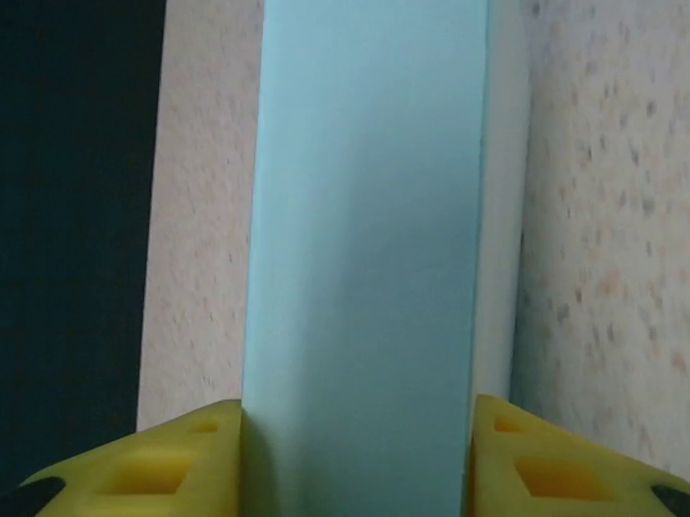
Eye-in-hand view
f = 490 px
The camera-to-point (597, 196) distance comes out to 14.6 cm.
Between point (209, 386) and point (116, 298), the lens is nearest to point (209, 386).
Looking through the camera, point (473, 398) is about 7.1 cm away.
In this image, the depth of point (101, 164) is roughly 39.5 cm.
